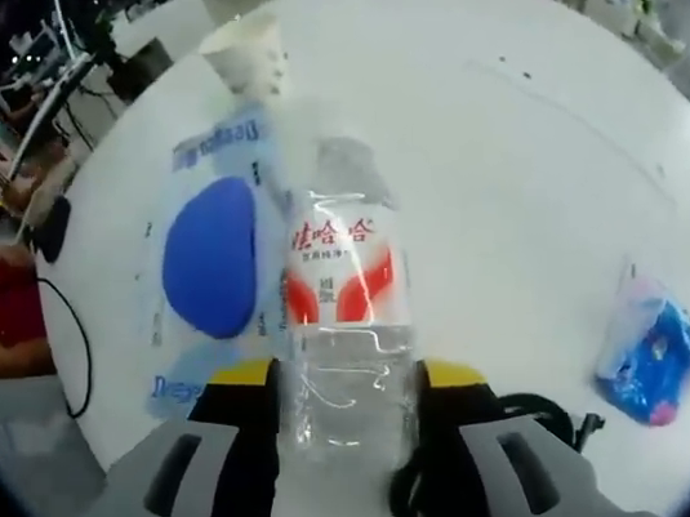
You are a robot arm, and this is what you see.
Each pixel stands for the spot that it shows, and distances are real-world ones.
dist pixel (272,317) to pixel (435,103): 19.9cm.
straight-line distance pixel (305,68) to pixel (267,78): 7.4cm.
further back: pixel (139,362) or pixel (305,68): Pixel (305,68).
depth at pixel (435,103): 18.8cm.
Euclidean distance pixel (542,121) to pixel (470,335): 19.2cm.
pixel (470,335) or pixel (267,78) farther away: Pixel (267,78).
